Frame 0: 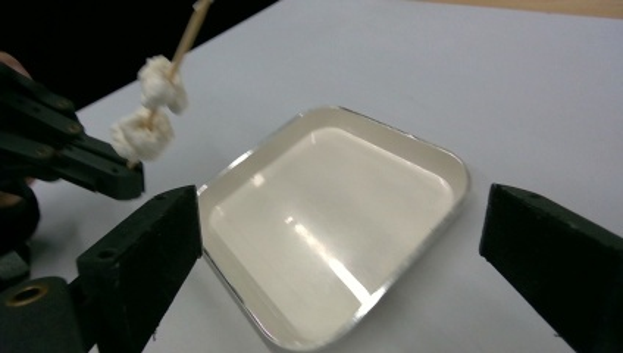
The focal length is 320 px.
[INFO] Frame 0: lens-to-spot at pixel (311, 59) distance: 0.38 metres
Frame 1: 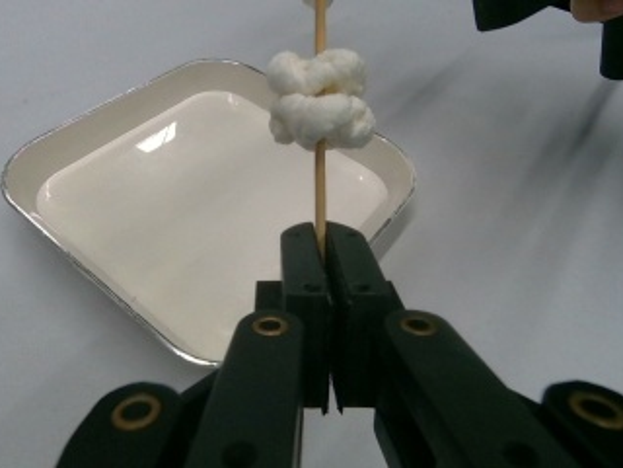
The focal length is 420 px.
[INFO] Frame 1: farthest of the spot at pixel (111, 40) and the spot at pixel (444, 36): the spot at pixel (444, 36)
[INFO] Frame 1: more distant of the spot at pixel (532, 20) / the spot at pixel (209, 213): the spot at pixel (532, 20)
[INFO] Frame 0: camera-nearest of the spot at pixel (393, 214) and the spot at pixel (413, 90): the spot at pixel (393, 214)
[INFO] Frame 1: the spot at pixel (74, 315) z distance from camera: 0.16 metres
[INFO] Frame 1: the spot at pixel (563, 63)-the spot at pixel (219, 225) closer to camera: the spot at pixel (219, 225)
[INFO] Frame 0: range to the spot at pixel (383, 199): 0.21 metres
